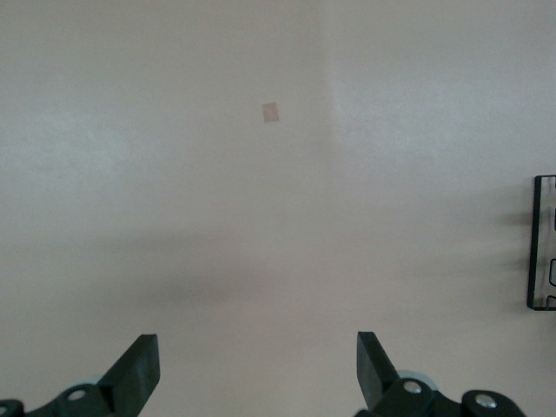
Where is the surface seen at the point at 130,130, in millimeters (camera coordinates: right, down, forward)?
(-243, -132, 543)

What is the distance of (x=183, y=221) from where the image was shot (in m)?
0.560

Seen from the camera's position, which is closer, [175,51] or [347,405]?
[175,51]

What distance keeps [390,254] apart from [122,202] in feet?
1.489

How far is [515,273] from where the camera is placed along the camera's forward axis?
56.1 centimetres

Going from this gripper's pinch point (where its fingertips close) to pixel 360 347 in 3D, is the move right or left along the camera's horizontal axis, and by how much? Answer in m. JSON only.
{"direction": "right", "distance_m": 0.044}

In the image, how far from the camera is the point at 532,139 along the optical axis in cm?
53.6

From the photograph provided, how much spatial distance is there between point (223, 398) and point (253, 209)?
34.2cm

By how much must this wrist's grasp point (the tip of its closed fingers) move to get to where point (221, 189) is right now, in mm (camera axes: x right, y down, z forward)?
(-87, -99, 388)

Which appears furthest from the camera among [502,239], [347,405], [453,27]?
[347,405]

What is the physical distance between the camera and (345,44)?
523 millimetres

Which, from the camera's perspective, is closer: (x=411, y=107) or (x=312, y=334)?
(x=411, y=107)

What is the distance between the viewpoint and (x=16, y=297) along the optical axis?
1.901 ft

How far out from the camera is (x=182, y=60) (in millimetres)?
529

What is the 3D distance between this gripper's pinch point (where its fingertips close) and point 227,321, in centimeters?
44.1

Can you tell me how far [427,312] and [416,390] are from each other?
1.731 feet

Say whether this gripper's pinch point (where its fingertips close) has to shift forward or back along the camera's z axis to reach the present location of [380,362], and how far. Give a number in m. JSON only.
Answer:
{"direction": "back", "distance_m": 0.044}

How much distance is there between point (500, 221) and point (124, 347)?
67.6cm

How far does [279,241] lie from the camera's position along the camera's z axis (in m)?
0.561

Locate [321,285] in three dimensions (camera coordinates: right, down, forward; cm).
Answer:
(6.8, 12.3, 56.9)

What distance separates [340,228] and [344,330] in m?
0.177

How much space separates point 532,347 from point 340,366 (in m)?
0.333

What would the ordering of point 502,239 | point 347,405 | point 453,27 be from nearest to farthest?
point 453,27 → point 502,239 → point 347,405

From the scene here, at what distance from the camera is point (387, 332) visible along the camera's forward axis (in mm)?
576

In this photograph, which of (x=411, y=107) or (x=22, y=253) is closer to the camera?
(x=411, y=107)

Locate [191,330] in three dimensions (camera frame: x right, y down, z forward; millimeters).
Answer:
(-154, 205, 581)

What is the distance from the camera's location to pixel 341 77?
0.529 meters
